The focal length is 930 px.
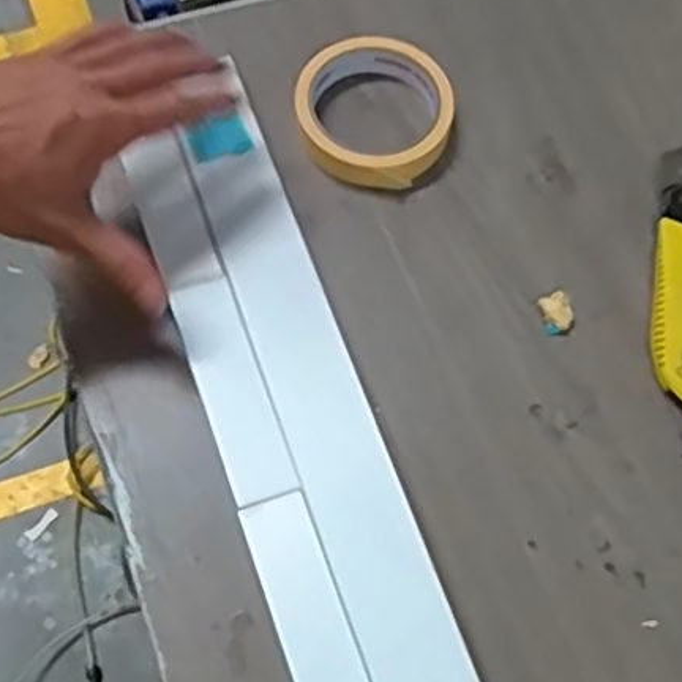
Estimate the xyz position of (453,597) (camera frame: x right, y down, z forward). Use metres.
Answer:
(0.058, 0.132, 0.468)

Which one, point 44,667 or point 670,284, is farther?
point 44,667

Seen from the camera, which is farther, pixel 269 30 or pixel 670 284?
pixel 269 30

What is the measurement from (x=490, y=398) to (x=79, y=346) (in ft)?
0.758

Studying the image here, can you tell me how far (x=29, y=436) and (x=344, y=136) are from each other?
1.024 meters

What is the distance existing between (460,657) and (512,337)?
184 millimetres

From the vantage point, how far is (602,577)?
0.478 meters

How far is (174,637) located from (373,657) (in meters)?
0.101

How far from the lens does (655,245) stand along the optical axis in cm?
55.5

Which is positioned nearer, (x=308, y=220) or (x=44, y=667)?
(x=308, y=220)

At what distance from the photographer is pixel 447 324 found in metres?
0.534

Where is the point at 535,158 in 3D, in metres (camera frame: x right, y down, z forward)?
(0.122, -0.113, 0.589)

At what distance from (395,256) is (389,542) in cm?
17.1

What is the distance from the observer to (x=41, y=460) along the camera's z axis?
143.0 centimetres

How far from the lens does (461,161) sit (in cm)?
58.8

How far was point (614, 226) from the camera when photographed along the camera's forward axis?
0.567 metres

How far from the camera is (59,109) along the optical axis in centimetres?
45.7

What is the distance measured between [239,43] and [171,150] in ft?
0.350

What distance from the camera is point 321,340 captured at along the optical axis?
518 mm

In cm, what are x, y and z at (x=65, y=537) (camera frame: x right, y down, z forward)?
(-41.3, 29.5, 138.3)

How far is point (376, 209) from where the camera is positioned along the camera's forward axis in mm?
568

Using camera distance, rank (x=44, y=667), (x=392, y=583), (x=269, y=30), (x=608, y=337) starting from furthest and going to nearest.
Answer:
(x=44, y=667) → (x=269, y=30) → (x=608, y=337) → (x=392, y=583)

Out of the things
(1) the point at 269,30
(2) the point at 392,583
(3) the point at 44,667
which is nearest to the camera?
(2) the point at 392,583
